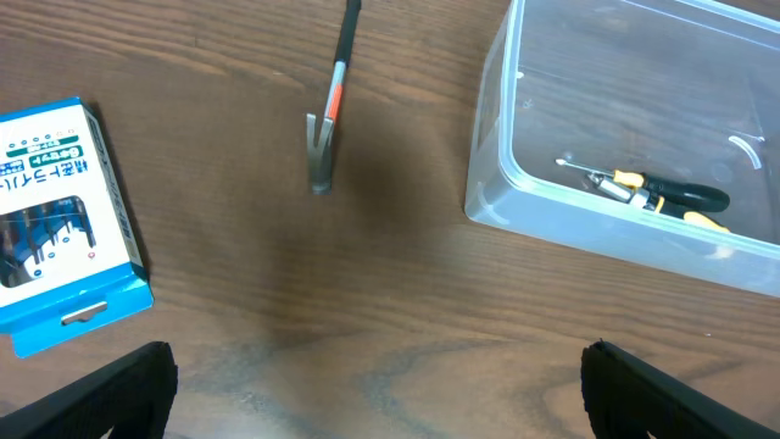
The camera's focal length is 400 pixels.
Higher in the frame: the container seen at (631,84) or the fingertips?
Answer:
The container seen at (631,84)
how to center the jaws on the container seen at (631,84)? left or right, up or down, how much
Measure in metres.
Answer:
right by 0.229, up by 0.023
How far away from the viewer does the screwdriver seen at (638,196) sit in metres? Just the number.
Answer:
0.321
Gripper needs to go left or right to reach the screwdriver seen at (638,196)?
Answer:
right
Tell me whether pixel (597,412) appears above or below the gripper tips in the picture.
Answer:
Below
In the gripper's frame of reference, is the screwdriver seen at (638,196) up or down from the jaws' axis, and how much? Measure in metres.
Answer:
down by 0.052
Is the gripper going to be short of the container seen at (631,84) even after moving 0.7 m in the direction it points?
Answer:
No
